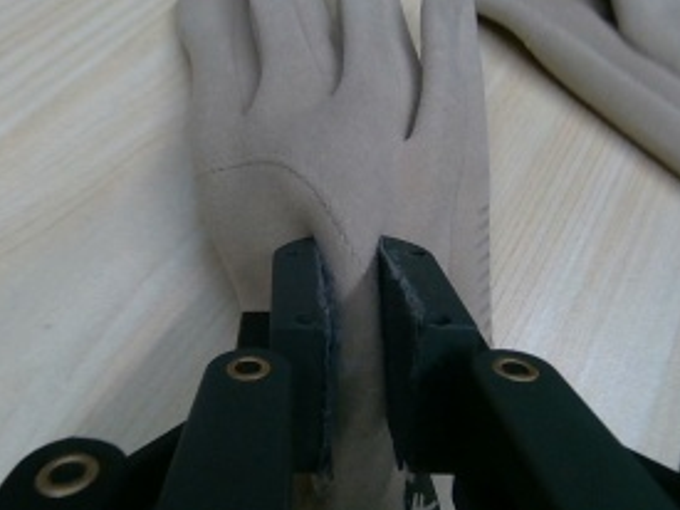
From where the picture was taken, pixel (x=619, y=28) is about 20.2 centimetres away.
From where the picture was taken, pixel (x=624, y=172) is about 18.2 centimetres away.
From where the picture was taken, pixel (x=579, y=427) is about 6.2 centimetres away.
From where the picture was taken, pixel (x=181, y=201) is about 14.6 centimetres away.
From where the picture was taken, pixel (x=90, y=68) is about 15.9 centimetres away.
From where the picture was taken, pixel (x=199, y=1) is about 17.0 centimetres away.
